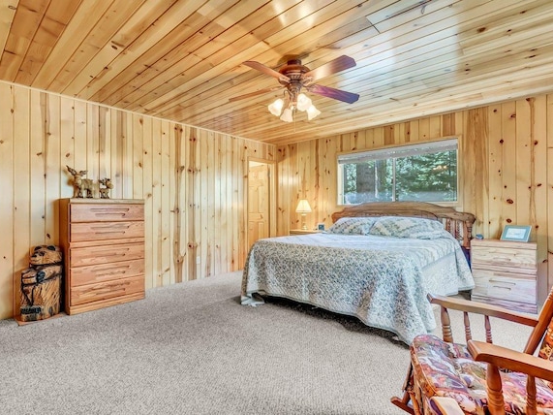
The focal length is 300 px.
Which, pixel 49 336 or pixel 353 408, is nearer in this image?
pixel 353 408

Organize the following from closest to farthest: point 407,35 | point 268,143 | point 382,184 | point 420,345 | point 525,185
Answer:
1. point 420,345
2. point 407,35
3. point 525,185
4. point 382,184
5. point 268,143

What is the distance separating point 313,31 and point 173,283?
11.7 feet

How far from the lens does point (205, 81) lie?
2.88 metres

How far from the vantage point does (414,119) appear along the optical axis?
4.25 m

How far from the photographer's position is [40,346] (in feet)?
7.29

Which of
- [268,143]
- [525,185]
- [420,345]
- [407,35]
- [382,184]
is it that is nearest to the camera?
[420,345]

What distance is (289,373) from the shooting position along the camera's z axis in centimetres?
190

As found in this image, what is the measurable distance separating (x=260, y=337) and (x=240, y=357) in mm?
343

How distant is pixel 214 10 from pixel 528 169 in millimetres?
3698

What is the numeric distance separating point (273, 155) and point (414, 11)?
13.3 ft

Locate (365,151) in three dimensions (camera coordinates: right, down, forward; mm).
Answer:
(1379, -867, 4711)

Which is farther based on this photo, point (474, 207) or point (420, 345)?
point (474, 207)

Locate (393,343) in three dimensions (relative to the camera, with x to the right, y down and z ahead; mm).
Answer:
(897, 1047, 2335)

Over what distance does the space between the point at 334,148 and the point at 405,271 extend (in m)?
3.06

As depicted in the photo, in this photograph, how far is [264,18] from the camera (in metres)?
1.92

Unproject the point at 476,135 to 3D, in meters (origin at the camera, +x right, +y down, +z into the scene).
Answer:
(2.48, -0.89, 3.81)

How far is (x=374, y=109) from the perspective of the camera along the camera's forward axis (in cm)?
377

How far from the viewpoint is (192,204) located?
14.7ft

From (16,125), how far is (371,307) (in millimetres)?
3818

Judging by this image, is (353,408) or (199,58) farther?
(199,58)

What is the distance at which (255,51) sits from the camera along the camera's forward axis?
2317 mm

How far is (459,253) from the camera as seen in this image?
11.3ft
